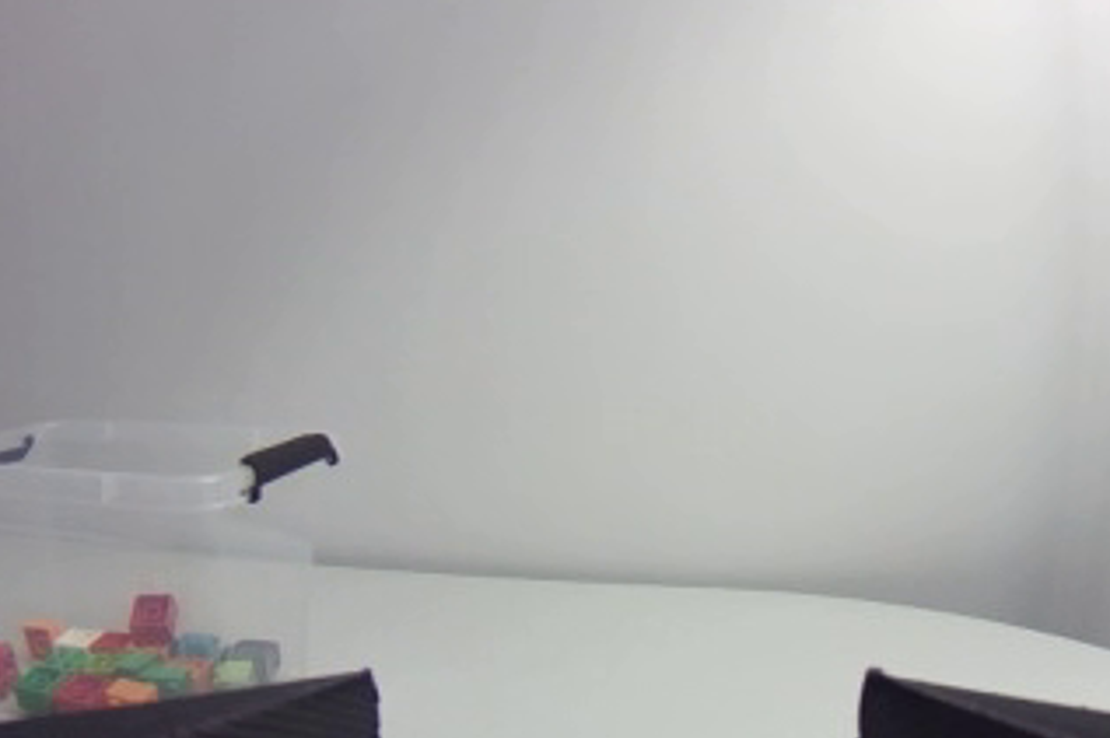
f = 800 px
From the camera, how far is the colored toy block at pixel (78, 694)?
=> 397 mm
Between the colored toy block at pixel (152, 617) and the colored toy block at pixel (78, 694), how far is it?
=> 101 mm
